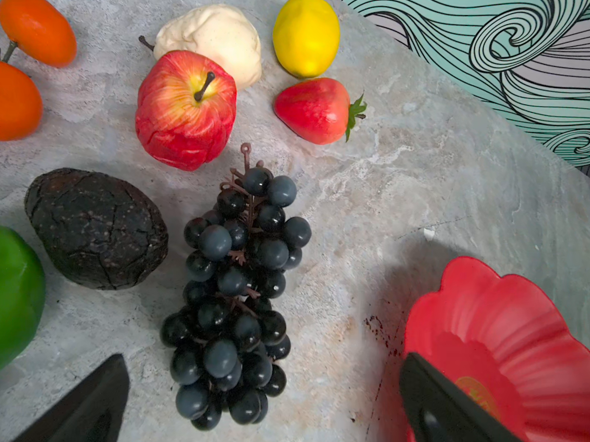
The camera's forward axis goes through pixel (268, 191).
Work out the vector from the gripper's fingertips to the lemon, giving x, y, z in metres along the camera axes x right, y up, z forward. (0.042, 0.208, 0.183)
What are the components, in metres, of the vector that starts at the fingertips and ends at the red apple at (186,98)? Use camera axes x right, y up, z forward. (-0.047, 0.108, 0.077)
